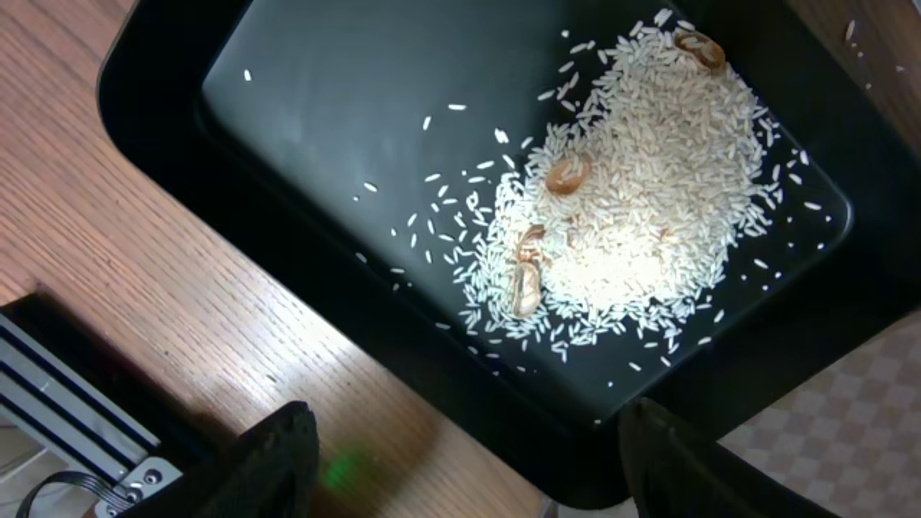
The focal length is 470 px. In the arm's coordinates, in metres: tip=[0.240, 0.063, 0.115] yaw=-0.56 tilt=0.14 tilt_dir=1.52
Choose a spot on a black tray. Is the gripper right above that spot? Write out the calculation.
Black tray: pixel (264, 148)
Where the gripper would land: (481, 247)
Offset right in the picture ~ -0.098 m
Offset up in the picture ~ 0.041 m
Picture right, in the arm's axes = (cos(yaw), sin(yaw)) = (cos(-0.56), sin(-0.56)) = (0.847, -0.531)
Picture up, in the arm's axes = (-sin(yaw), cos(yaw)) = (0.531, 0.847)
Move = offset right * picture right + offset up * picture up = -0.098 * (0.847, -0.531) + 0.041 * (0.531, 0.847) = (-0.061, 0.087) m
New position = tip + move = (0.240, 0.063) + (-0.061, 0.087) = (0.179, 0.150) m
Distance to move = sqrt((-0.061)**2 + 0.087**2) = 0.106 m
Lined up (within 0.02 m)? 0.106 >= 0.02, so no
